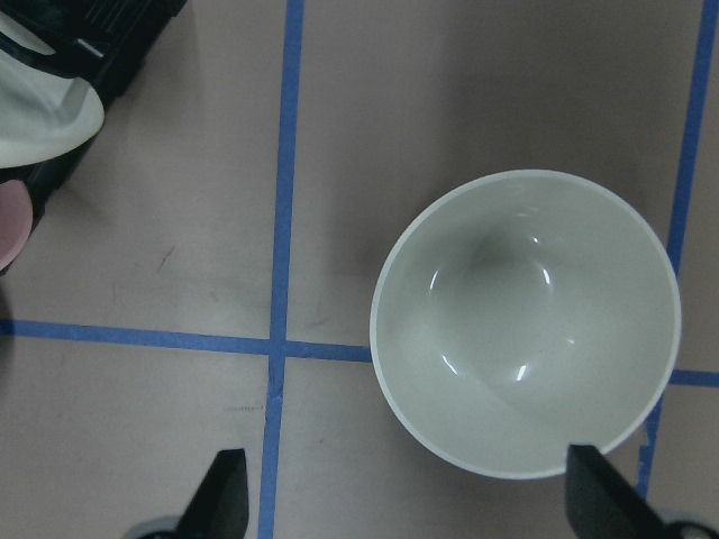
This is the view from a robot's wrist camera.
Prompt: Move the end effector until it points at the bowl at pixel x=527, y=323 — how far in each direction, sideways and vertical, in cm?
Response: 7.7 cm right / 1.6 cm up.

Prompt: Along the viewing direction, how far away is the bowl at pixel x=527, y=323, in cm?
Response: Around 28.1 cm.

